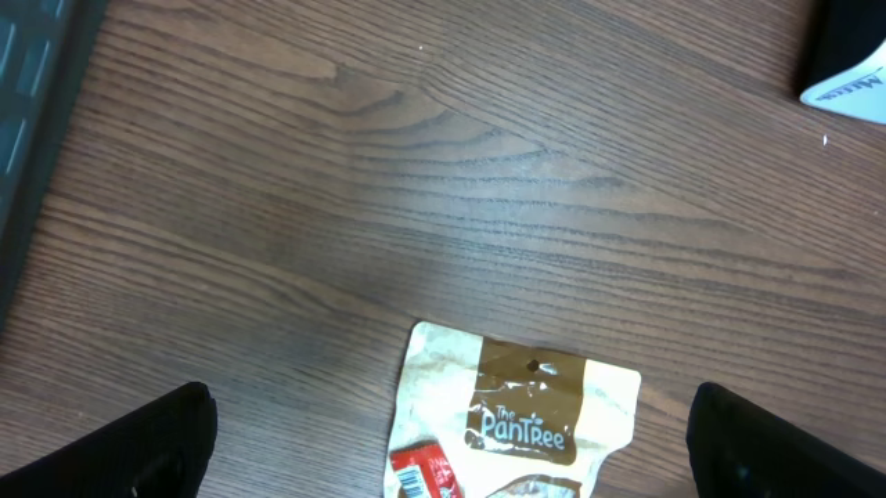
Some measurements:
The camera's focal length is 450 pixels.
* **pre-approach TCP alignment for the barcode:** Left 2.0 centimeters / down 16.5 centimeters.
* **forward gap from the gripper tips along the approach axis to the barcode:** 10.7 centimeters.
